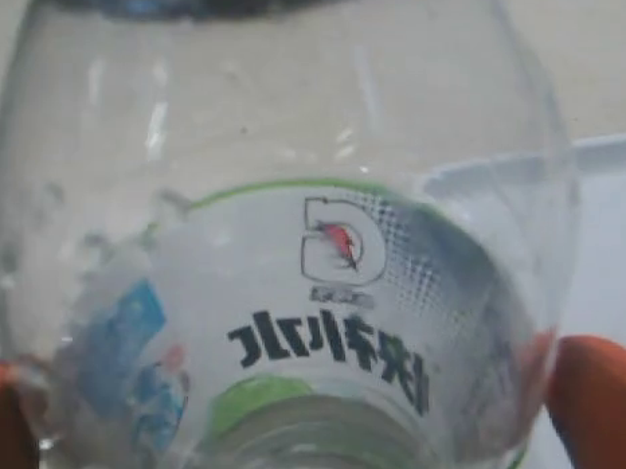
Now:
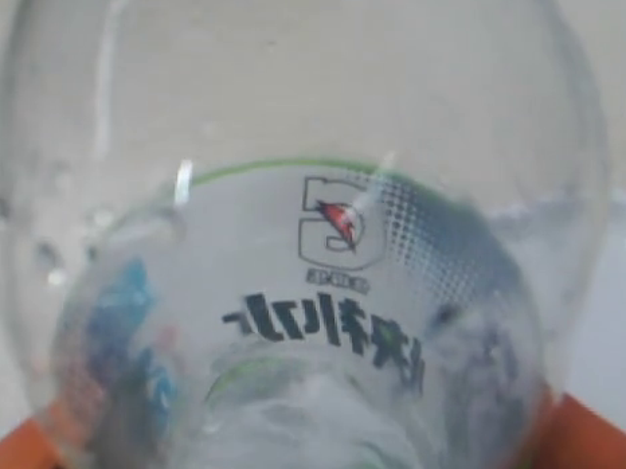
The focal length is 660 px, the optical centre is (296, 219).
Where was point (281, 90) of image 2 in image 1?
[529, 39]
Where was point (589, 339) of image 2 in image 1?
out of view
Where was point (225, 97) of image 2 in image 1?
[475, 41]
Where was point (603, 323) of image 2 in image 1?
out of view
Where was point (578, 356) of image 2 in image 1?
out of view
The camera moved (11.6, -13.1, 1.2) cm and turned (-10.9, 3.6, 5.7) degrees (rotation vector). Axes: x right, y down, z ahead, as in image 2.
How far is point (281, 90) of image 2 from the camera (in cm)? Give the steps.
Same point in image 1: (529, 39)
Lens distortion: small
With the camera's turn undone = (529, 39) rotated by (10.9, -3.6, -5.7) degrees = (473, -122)
Disparity in y = -122 − 90 = -212 px
Pixels from centre = -122 − 219 = -341 px
Depth = (focal length × move down − pixels from centre × move ahead) / disparity = (660 × (-13.1) − (-341) × 1.2) / (-212) = (-8646 − (-409.2)) / (-212) = -8236.8 / (-212) = 38.9 cm
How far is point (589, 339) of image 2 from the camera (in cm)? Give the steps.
Same point in image 1: out of view, so can't triangulate
Depth ≈ 28.2 cm
